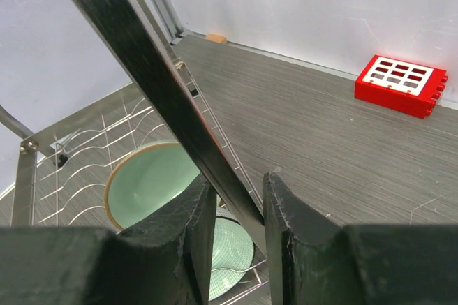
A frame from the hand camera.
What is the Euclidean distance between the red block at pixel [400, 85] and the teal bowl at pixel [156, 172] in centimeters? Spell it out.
thirty-two centimetres
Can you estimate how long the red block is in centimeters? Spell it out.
ten centimetres
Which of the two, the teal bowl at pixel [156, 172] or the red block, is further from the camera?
the red block
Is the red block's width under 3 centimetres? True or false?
false
